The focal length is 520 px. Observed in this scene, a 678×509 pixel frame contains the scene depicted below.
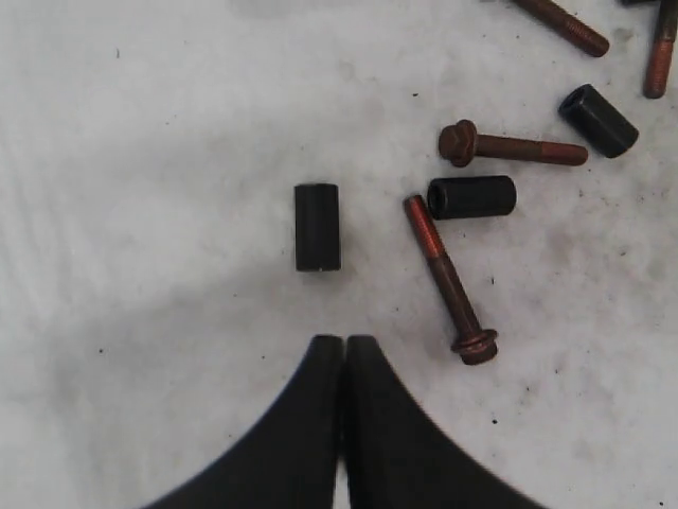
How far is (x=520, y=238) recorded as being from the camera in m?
0.243

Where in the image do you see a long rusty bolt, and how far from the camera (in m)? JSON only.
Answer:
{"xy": [450, 278], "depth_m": 0.221}

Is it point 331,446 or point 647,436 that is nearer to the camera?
point 331,446

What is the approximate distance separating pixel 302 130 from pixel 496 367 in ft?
0.440

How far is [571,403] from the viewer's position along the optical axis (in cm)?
24.2

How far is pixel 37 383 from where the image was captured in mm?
185

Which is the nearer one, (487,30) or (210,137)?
(210,137)

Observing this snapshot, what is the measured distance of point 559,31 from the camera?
10.01 inches

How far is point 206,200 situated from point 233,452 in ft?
0.482

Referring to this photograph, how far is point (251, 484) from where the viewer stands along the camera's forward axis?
0.063 meters

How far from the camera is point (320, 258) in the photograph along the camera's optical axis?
20.1 centimetres

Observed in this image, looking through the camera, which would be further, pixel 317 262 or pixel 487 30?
pixel 487 30

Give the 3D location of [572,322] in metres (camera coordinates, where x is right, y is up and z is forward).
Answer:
(0.108, -0.042, 0.246)

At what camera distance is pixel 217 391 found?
0.201m

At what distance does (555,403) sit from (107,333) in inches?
7.61

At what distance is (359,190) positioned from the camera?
0.224m

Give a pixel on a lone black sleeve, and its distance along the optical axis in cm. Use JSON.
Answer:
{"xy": [316, 227], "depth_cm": 20.2}

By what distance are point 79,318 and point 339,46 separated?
0.151m

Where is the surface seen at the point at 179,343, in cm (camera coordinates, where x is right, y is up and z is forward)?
(-6.1, -4.2, 19.9)
